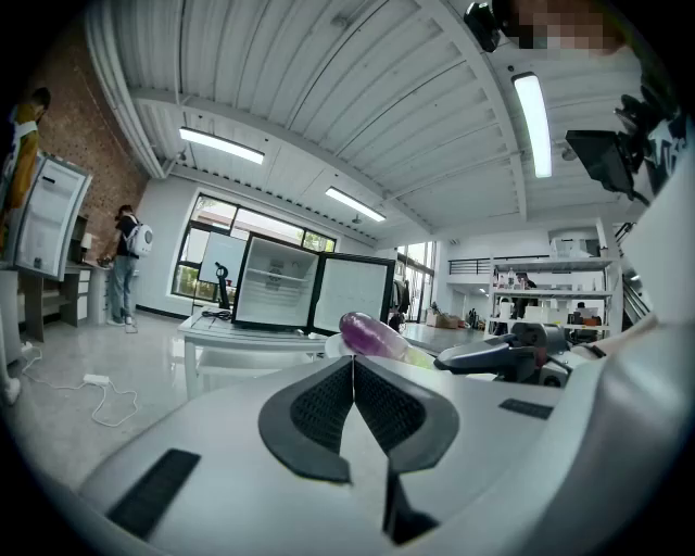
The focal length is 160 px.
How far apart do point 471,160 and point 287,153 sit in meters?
2.556

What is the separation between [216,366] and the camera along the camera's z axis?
62.5 cm

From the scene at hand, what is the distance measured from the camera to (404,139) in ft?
5.119

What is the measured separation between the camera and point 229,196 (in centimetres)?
282.8

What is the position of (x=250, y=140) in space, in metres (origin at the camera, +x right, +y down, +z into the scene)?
(-1.410, -1.949, 1.721)

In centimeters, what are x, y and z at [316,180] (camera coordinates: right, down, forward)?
(-57.9, -170.7, 263.1)

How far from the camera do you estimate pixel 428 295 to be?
4.635 metres

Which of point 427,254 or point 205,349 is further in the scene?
point 427,254

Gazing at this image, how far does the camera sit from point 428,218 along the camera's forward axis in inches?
127.29

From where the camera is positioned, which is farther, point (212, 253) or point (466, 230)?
point (466, 230)

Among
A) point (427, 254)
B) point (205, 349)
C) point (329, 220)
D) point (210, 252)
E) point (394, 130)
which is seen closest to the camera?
point (205, 349)

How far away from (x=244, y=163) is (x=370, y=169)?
85.42 inches

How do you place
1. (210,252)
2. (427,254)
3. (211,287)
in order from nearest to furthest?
1. (210,252)
2. (211,287)
3. (427,254)

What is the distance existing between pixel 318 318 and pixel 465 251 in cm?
470.6

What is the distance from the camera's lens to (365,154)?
1928 millimetres

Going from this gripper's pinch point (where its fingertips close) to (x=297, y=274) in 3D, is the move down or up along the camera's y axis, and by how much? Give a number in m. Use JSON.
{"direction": "up", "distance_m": 0.073}

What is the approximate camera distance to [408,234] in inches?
156.16

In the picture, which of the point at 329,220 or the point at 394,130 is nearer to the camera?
the point at 394,130

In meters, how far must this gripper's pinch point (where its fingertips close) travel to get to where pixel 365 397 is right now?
0.031

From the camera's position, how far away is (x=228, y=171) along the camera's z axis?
7.913ft

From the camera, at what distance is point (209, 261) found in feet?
7.850

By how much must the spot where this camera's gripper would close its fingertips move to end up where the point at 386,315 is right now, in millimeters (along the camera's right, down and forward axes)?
(183, 147, 718)

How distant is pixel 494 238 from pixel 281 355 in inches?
199.90

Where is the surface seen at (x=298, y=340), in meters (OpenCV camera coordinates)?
(-0.264, 0.328, 0.793)

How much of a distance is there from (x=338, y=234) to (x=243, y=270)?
12.398 feet

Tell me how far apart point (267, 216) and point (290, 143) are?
2304mm

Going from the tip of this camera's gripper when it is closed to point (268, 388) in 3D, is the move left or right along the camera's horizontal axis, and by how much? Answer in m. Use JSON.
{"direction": "left", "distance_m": 0.046}
